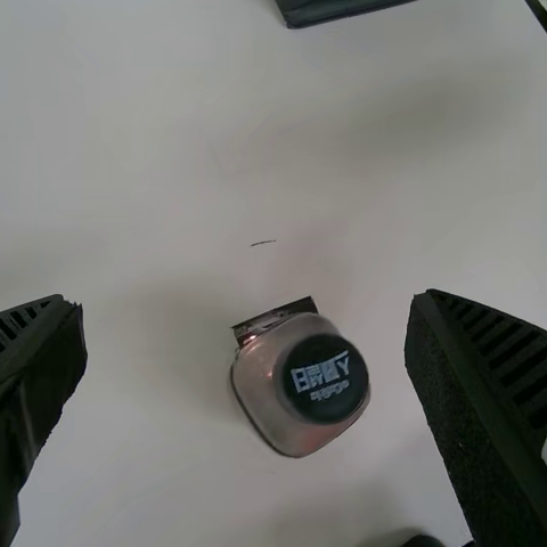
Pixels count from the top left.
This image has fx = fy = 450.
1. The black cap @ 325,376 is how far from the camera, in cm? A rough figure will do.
The black cap @ 325,376 sits about 19 cm away.
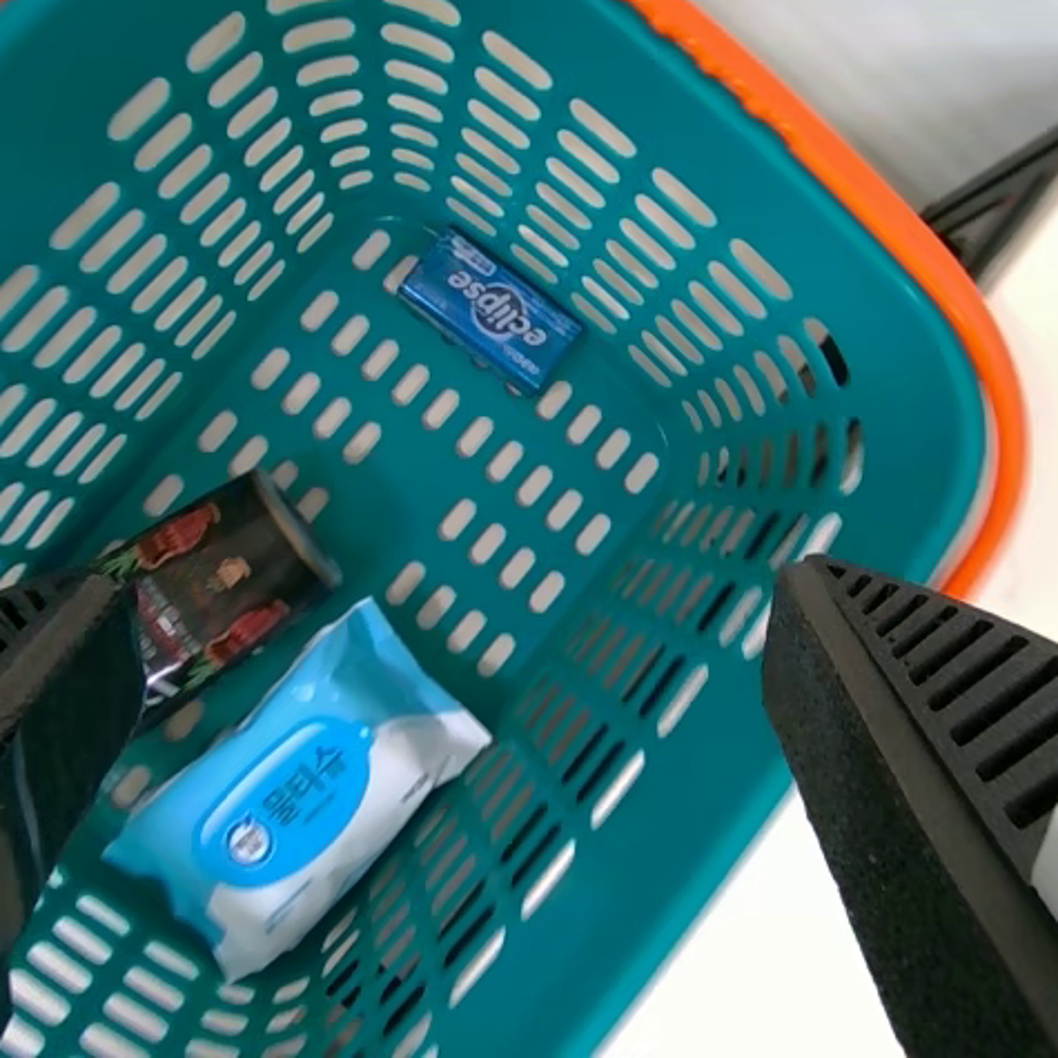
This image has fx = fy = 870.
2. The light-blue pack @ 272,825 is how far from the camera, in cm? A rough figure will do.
The light-blue pack @ 272,825 sits about 34 cm away.
